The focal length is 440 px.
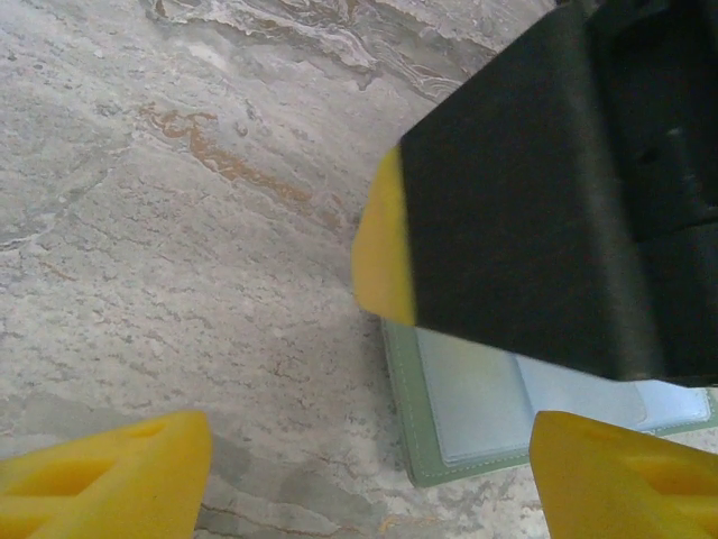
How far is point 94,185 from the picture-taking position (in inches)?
5.85

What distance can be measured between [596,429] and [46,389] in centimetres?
14.0

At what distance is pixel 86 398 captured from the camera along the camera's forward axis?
126mm

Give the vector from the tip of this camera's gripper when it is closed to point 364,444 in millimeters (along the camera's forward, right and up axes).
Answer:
(54, -1, -23)

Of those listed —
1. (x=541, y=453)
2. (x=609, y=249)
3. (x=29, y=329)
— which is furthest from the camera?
(x=29, y=329)

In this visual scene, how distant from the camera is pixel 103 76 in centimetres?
16.4

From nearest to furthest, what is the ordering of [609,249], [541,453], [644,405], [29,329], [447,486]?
[609,249] → [541,453] → [29,329] → [447,486] → [644,405]

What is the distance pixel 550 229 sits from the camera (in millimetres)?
66

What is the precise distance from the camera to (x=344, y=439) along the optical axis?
0.146 metres

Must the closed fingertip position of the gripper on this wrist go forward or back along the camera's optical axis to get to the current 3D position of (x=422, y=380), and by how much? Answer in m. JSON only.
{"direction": "forward", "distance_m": 0.059}

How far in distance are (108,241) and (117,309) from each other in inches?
0.92

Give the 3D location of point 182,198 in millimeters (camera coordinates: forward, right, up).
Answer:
(157, -65, 26)

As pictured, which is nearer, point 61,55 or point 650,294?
point 650,294

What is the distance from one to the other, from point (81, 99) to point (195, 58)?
47 millimetres

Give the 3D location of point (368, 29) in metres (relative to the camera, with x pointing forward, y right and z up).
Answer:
(0.222, 0.002, 0.122)

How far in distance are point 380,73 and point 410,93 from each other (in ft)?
0.056

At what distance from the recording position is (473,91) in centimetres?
7.8

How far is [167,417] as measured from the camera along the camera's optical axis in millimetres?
86

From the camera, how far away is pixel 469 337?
7.1cm

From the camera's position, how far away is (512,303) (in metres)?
0.068

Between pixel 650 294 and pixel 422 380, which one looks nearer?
pixel 650 294

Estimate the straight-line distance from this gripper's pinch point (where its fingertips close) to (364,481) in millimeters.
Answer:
60

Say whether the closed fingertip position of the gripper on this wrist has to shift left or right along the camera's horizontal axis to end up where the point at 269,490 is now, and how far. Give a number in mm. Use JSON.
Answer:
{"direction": "left", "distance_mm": 30}

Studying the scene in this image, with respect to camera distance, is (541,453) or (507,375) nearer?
(541,453)

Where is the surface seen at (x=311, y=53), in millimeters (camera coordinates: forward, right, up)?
(203, -25, 100)

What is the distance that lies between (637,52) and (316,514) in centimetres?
14.1

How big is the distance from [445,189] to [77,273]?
12.1 cm
